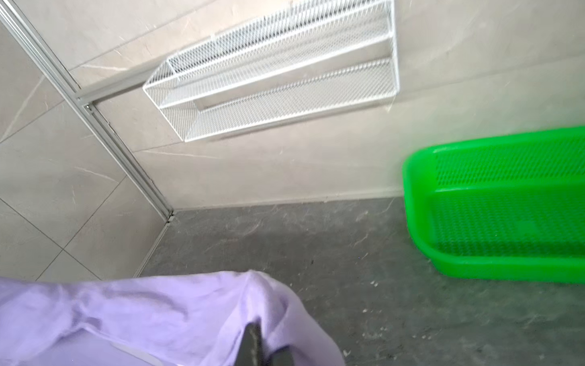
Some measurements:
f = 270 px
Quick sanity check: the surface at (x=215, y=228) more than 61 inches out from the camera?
No
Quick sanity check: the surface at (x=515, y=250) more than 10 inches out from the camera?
Yes
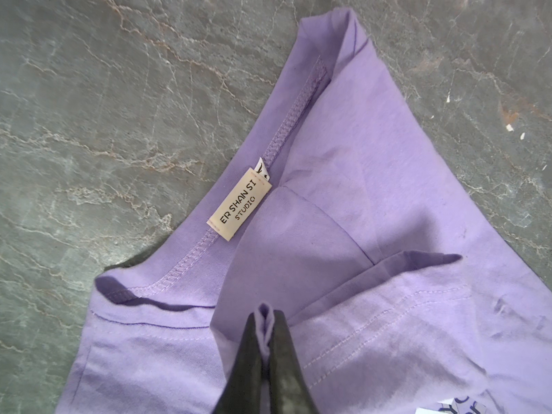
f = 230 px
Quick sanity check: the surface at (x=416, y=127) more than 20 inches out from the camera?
No
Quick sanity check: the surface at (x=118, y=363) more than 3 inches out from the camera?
Yes
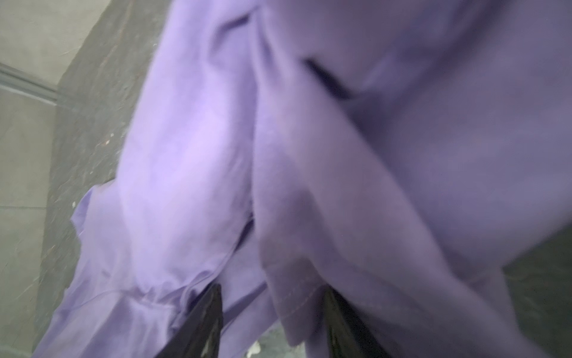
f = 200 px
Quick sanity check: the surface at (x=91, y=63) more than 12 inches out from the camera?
Yes
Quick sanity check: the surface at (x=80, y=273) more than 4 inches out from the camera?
Yes
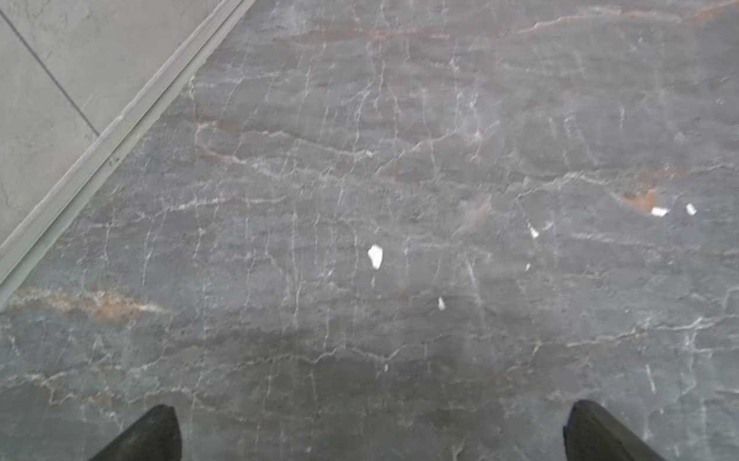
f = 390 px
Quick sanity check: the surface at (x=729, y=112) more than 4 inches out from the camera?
Yes
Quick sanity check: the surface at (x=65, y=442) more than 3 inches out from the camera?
Yes
